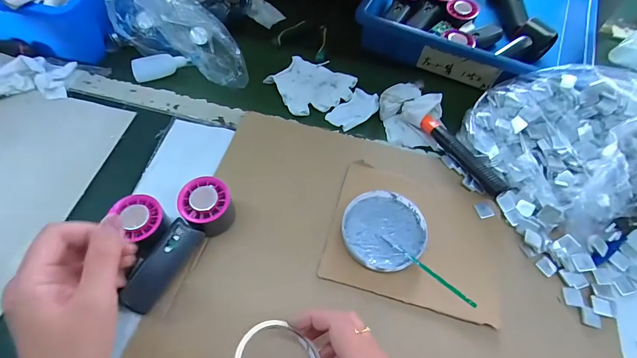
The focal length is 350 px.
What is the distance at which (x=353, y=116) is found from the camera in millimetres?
544

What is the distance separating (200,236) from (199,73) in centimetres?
31.3

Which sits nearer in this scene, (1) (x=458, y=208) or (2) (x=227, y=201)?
(2) (x=227, y=201)

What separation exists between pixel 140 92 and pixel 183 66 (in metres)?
0.083

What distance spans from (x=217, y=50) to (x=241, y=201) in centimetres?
28.8

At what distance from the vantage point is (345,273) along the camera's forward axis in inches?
16.00

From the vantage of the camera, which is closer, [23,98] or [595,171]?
[595,171]

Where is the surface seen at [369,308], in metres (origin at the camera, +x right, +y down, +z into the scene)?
(0.058, 0.148, 0.400)

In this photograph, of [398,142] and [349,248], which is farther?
[398,142]

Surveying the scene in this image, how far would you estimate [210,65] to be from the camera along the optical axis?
0.582 meters

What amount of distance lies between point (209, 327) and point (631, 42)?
0.852 m

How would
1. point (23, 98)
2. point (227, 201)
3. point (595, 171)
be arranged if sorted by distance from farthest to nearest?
point (23, 98)
point (595, 171)
point (227, 201)

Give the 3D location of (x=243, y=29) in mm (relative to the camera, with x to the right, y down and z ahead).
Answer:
(-141, -281, 656)

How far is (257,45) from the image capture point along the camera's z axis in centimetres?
63.2

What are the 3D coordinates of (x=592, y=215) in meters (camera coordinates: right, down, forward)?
(0.352, 0.047, 0.447)

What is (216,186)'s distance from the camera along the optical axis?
403 millimetres

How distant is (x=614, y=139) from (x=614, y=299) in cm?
20.5

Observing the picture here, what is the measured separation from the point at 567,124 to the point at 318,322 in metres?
0.446

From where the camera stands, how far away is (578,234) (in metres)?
0.432

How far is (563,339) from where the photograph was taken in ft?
1.249

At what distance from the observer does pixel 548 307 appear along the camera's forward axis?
0.400 metres

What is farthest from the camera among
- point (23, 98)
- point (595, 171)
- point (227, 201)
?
point (23, 98)

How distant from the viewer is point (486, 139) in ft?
1.614
